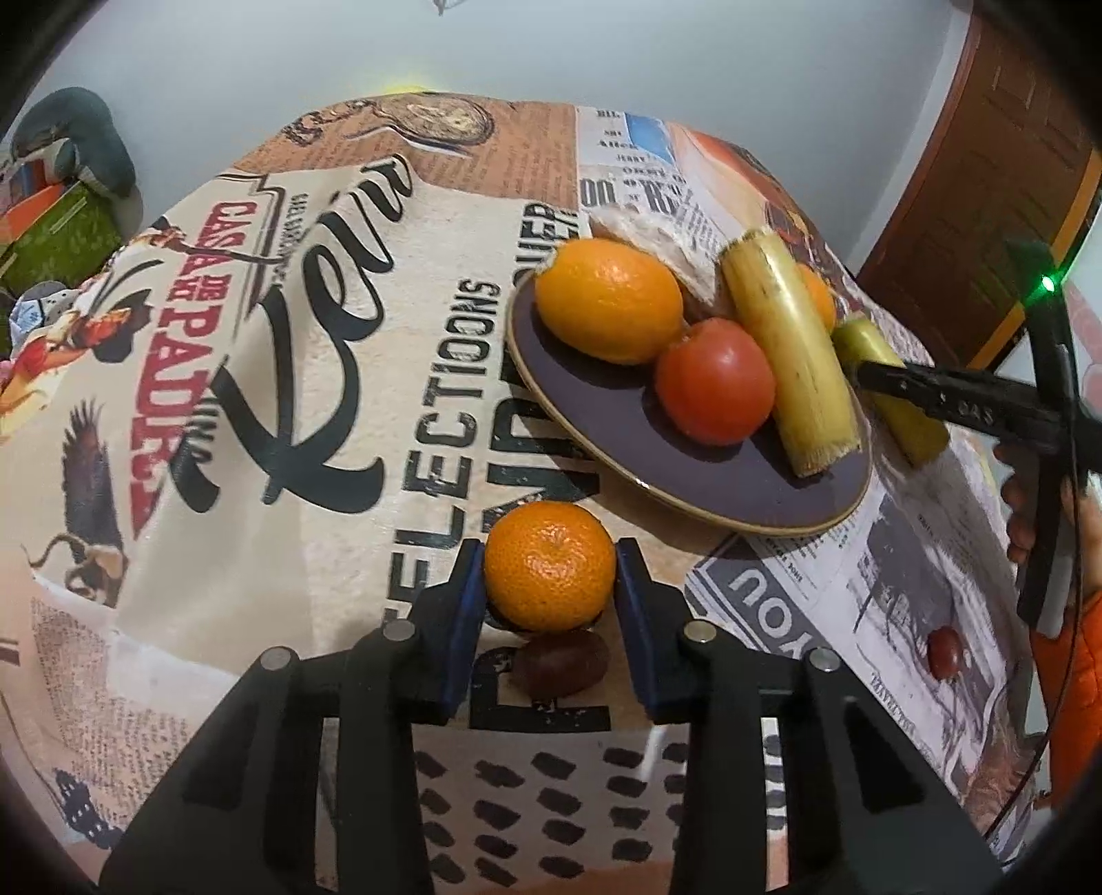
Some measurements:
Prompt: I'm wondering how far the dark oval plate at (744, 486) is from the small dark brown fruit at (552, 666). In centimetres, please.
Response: Close to 10.3 centimetres.

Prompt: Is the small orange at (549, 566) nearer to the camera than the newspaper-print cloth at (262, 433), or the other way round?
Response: The small orange is nearer the lens.

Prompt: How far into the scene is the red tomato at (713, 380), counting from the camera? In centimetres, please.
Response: 14.2 centimetres or so.

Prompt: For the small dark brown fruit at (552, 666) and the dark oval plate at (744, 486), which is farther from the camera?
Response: The dark oval plate lies farther out.

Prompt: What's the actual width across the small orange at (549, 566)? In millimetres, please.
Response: Roughly 34 millimetres.

